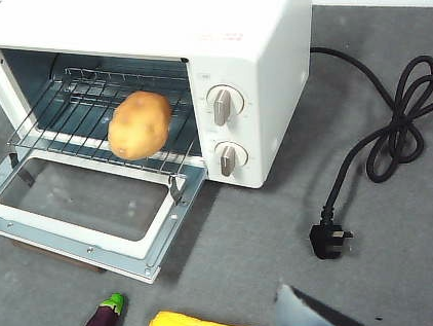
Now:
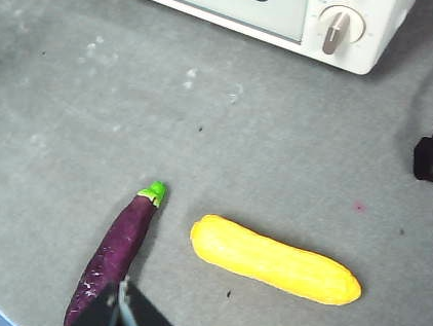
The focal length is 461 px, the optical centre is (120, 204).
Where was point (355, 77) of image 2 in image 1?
[255, 191]
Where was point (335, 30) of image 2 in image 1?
[225, 158]
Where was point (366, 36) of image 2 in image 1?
[250, 160]
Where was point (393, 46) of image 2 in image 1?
[280, 165]
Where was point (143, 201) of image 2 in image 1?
[105, 310]
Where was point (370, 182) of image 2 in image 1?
[285, 267]
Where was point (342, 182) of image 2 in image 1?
[263, 270]
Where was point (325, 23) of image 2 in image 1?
[219, 155]
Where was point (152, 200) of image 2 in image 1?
[113, 308]
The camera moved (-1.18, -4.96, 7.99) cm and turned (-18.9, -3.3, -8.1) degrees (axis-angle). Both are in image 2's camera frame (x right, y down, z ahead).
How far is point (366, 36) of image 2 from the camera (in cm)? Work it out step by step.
Same point in image 1: (250, 160)
Lens distortion: small
With the camera's turn undone = (250, 160) rotated by (18.9, 3.3, 8.1) degrees = (309, 17)
Disparity in x = 309 − 366 = -57 px
Pixels from centre = 309 − 120 = 189 px
Depth = (focal length × move right − pixels from centre × move ahead) ÷ disparity = (461 × (-1.18) − 189 × 7.99) ÷ (-57) = (-543.98 − 1510.11) ÷ (-57) = -2054.09 ÷ (-57) = 36.0 cm
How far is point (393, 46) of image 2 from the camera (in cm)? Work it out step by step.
Same point in image 1: (280, 165)
Lens distortion: small
With the camera's turn undone = (280, 165) rotated by (18.9, 3.3, 8.1) degrees = (341, 28)
Disparity in x = 341 − 393 = -52 px
Pixels from centre = 341 − 120 = 221 px
Depth = (focal length × move right − pixels from centre × move ahead) ÷ disparity = (461 × (-1.18) − 221 × 7.99) ÷ (-52) = (-543.98 − 1765.79) ÷ (-52) = -2309.77 ÷ (-52) = 44.4 cm
